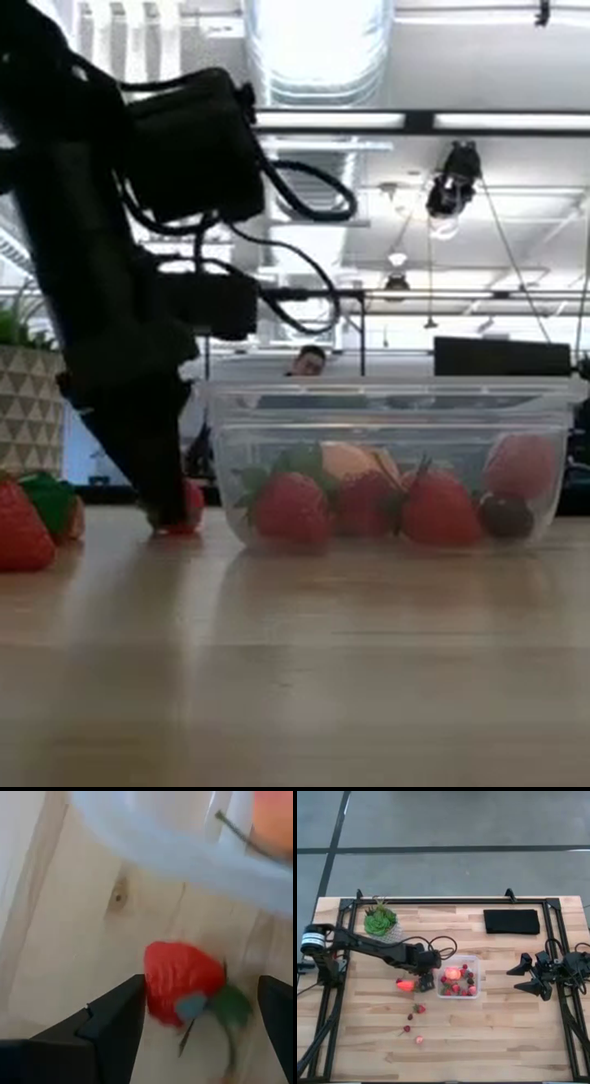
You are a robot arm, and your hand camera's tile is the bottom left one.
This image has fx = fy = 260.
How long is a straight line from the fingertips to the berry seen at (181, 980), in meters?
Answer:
Approx. 0.012 meters.
